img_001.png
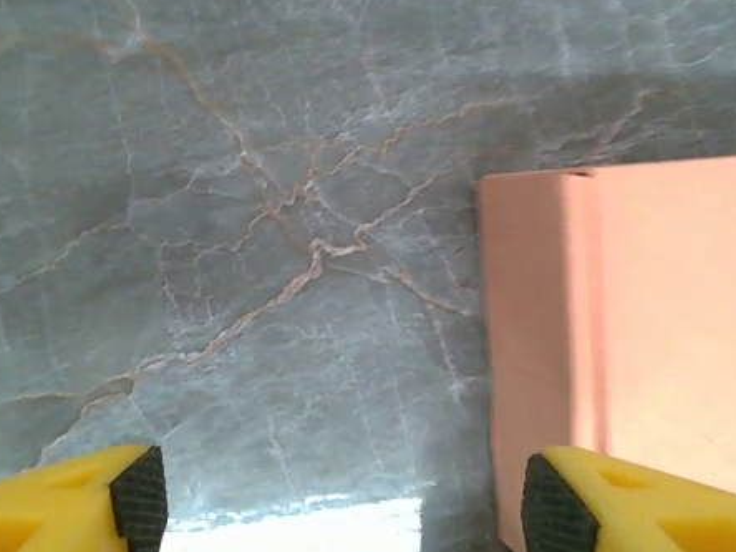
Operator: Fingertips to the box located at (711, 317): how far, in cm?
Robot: 9.8 centimeters
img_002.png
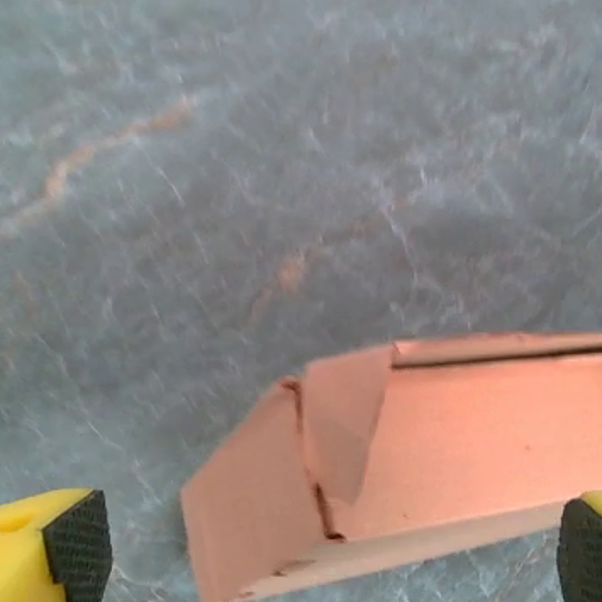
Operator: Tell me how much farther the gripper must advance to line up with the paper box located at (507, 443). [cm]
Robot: 5.8 centimeters
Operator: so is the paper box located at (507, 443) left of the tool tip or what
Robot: no
